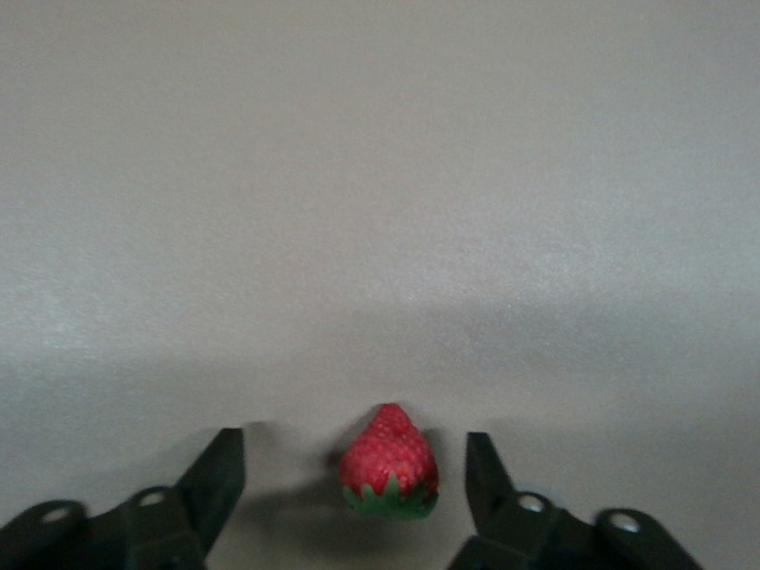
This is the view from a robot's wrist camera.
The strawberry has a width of 1.2 inches.
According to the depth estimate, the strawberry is 5.4 inches from the camera.
